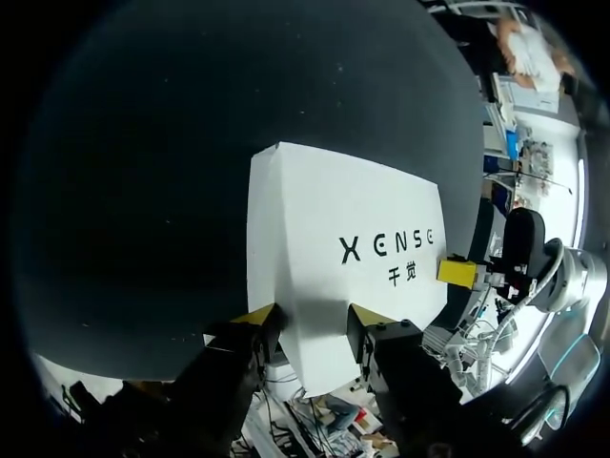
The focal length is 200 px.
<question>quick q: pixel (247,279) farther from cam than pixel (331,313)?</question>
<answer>yes</answer>
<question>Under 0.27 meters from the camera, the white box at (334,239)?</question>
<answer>yes</answer>
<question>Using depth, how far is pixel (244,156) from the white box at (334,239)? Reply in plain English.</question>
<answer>The distance of pixel (244,156) from the white box at (334,239) is about 0.084 meters.</answer>
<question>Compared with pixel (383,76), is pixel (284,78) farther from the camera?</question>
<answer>no</answer>
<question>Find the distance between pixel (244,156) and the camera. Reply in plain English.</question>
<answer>The distance between the lens and pixel (244,156) is 0.127 meters.</answer>
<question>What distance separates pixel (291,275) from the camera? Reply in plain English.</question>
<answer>The range from the camera to pixel (291,275) is 0.099 meters.</answer>
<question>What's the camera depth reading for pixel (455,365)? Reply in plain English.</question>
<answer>The distance from the camera to pixel (455,365) is 1.040 meters.</answer>
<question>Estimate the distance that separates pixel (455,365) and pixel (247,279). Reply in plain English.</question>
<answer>From pixel (455,365) to pixel (247,279) it is 1.775 meters.</answer>
